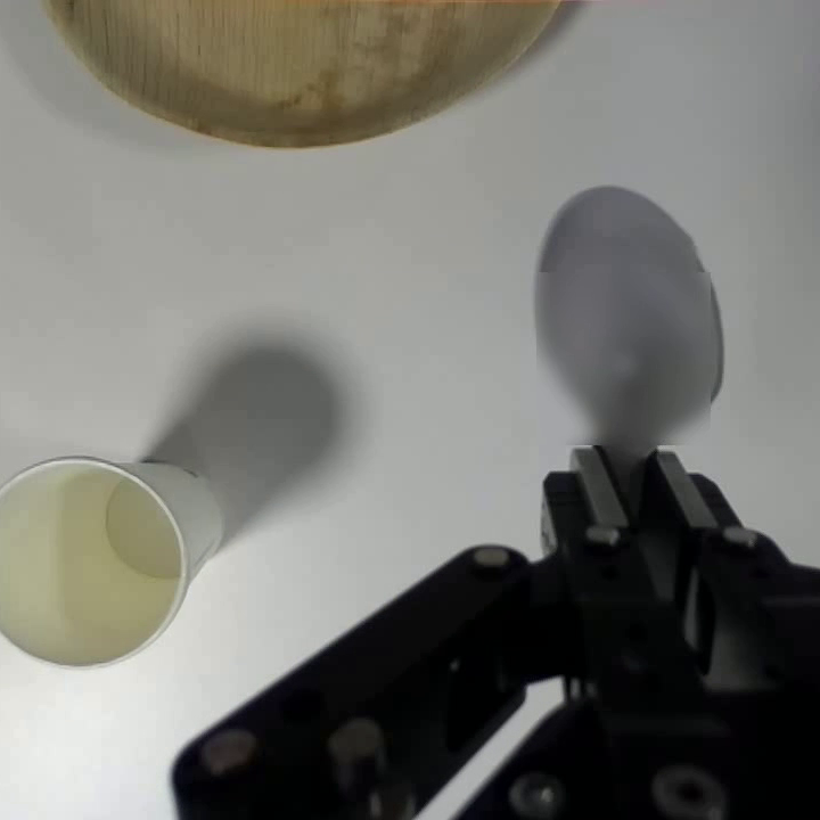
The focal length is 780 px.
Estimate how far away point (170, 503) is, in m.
0.288
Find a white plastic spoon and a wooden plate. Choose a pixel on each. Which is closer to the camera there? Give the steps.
White plastic spoon: at (623, 313), depth ≈ 16.7 cm
Wooden plate: at (302, 73), depth ≈ 36.2 cm
Depths: 16.7 < 36.2
Answer: white plastic spoon
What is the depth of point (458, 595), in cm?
11.2
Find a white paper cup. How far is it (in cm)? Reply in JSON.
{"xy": [80, 565], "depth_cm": 33.5}
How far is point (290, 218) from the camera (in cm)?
37.0
